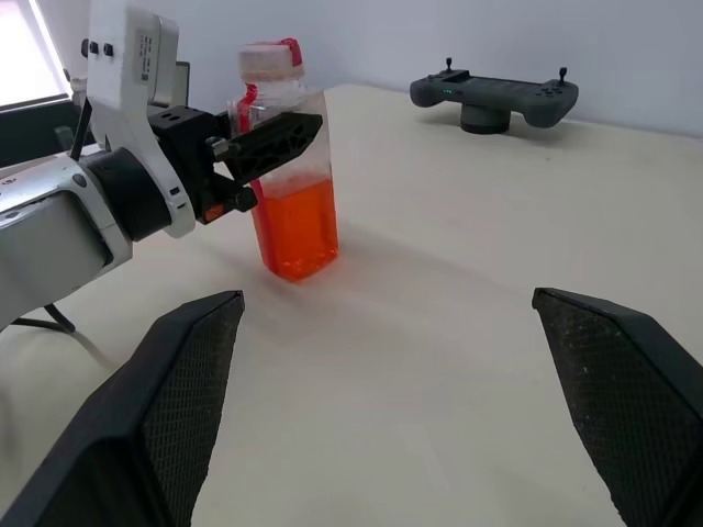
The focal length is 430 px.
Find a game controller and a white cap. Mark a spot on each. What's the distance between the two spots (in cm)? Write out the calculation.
Game controller: pixel (487, 99), depth ≈ 52.6 cm
White cap: pixel (265, 60), depth ≈ 24.1 cm
Offset across the image ≈ 23.5 cm
Depth offset = 52.6 − 24.1 = 28.5 cm
Total distance = √(offset across the image² + depth offset²) = √(23.5² + 28.5²) = 36.9 cm
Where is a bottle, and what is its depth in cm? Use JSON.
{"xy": [293, 213], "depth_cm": 29.6}
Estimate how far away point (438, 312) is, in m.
0.284
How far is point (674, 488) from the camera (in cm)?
6.1
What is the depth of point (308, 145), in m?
0.271
